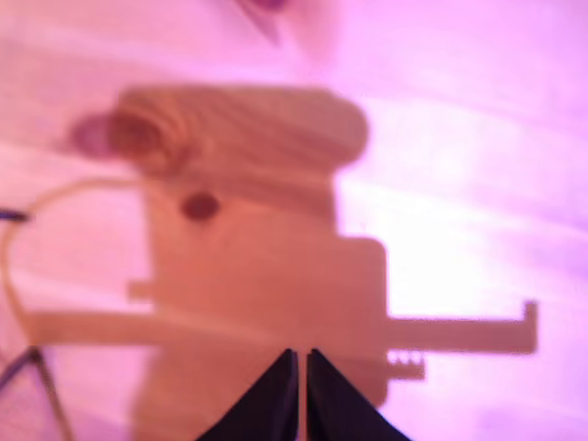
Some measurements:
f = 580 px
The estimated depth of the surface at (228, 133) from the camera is 0.219 m.
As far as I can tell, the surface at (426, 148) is 0.214 m from the camera.
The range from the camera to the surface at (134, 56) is 0.221 m.
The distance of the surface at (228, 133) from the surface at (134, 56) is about 0.045 m.
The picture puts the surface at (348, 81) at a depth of 0.215 m.
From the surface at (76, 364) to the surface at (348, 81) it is 0.150 m.
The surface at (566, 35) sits 0.209 m from the camera.
